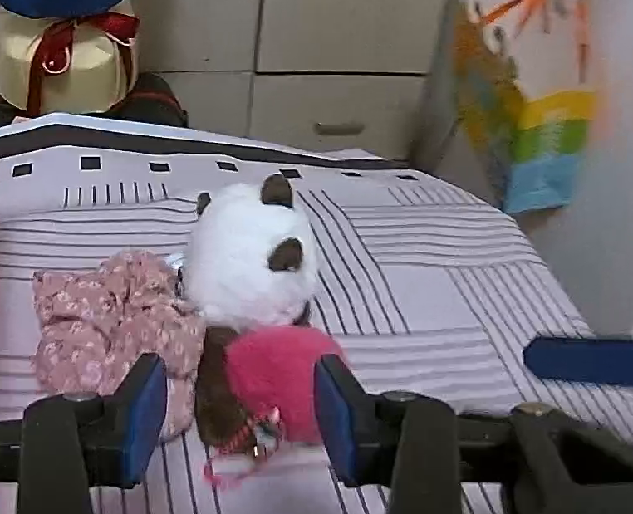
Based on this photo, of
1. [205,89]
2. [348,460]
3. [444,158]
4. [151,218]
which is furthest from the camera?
[444,158]

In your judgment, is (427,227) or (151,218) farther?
(427,227)

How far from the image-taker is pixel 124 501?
243mm

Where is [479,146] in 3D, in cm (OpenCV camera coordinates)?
(23.4, -15.3, 85.3)

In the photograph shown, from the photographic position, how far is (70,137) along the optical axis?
46.4 centimetres

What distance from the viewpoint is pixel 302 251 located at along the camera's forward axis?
304mm

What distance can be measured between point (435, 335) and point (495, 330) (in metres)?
0.046

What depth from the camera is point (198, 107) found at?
1025 millimetres

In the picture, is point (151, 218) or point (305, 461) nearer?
point (305, 461)

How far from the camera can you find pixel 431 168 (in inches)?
48.64

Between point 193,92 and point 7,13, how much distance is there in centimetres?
37.9

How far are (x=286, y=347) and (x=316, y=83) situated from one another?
864 mm

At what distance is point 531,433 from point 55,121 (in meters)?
0.478

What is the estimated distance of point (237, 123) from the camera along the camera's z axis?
1.072 meters

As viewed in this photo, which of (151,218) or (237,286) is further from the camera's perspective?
(151,218)

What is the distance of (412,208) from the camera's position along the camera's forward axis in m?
0.477

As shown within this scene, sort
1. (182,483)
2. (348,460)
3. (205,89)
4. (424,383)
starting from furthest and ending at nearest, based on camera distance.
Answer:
(205,89) → (424,383) → (182,483) → (348,460)

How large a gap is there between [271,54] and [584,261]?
1.979 feet

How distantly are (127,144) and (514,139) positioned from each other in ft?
1.530

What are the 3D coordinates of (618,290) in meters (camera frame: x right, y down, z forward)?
(0.379, 0.045, 0.711)

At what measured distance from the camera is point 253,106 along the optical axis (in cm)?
106.1

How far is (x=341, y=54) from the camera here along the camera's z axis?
105.5 centimetres

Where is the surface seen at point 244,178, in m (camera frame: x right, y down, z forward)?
(-0.055, -0.061, 0.472)
